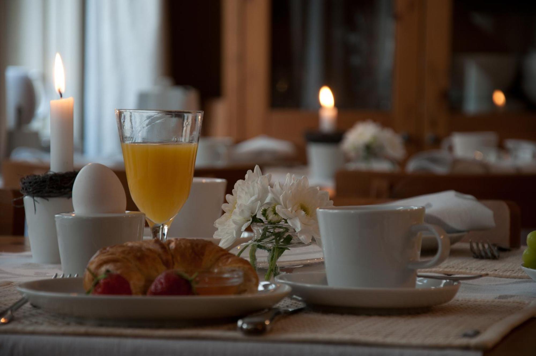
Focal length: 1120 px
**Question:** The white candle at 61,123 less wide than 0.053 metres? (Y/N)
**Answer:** Y.

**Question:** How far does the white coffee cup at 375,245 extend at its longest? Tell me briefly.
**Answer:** It's 0.100 metres long.

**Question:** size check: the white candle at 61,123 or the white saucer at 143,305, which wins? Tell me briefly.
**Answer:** I think the white saucer.

